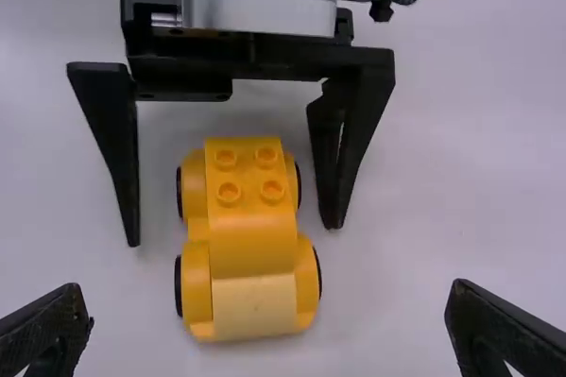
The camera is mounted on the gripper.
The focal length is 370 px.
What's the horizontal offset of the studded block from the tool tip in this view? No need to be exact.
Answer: 16 mm left
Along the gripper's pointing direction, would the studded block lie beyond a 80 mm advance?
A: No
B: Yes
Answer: A
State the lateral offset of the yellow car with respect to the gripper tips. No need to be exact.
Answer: 6 mm left
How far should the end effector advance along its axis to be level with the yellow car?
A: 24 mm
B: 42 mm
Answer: B
